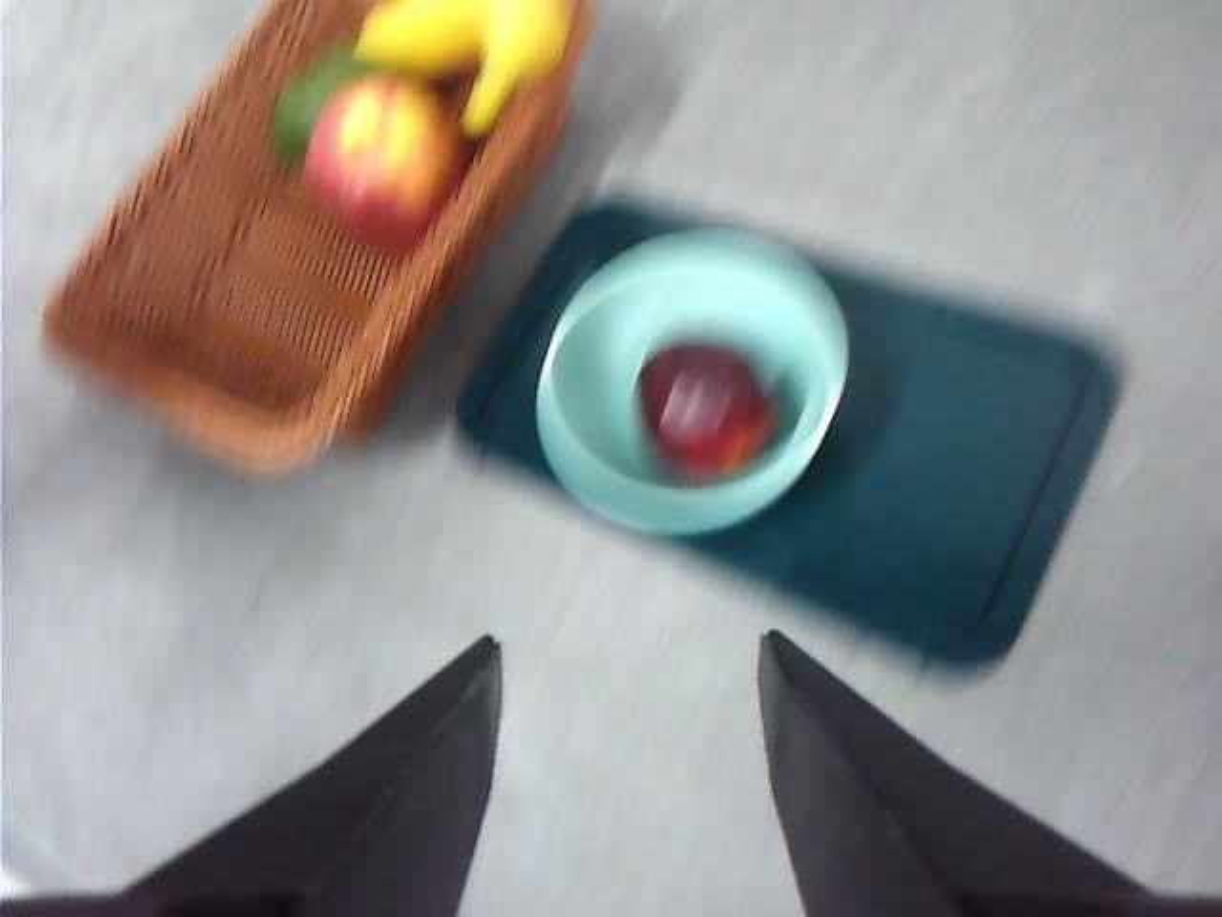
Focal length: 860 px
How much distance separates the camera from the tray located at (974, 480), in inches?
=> 14 inches
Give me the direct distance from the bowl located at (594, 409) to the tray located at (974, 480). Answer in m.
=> 0.16 metres
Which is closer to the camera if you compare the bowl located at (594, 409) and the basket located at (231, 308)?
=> the bowl
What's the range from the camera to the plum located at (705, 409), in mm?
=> 334 millimetres
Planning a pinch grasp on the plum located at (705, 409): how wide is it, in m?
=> 0.05 metres
